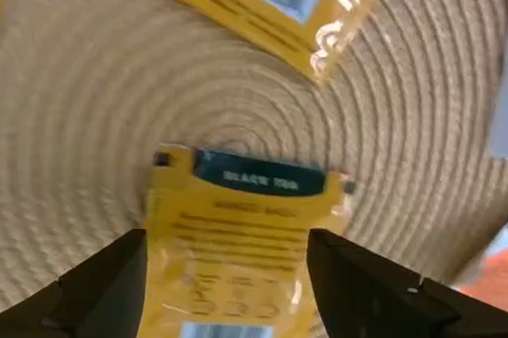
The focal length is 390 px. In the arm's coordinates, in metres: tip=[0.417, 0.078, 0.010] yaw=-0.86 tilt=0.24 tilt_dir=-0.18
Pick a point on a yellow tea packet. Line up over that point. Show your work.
Yellow tea packet: pixel (296, 9)
Spot straight below the gripper: (226, 236)
Gap right in the image ~ 0.017 m
Gap up in the image ~ 0.064 m
Image right, in the arm's axes = (cos(yaw), sin(yaw)) = (cos(-0.86), sin(-0.86)) = (0.652, -0.758)
Image up, in the arm's axes = (-sin(yaw), cos(yaw)) = (0.758, 0.652)
Move = gap right * image right + gap up * image up = 0.017 * (0.652, -0.758) + 0.064 * (0.758, 0.652) = (0.060, 0.029) m
Target = tip + move = (0.417, 0.078) + (0.060, 0.029) = (0.477, 0.107) m
Length of the move = sqrt(0.060**2 + 0.029**2) = 0.067 m
Already lined up (within 0.02 m)? 0.067 >= 0.02, so no
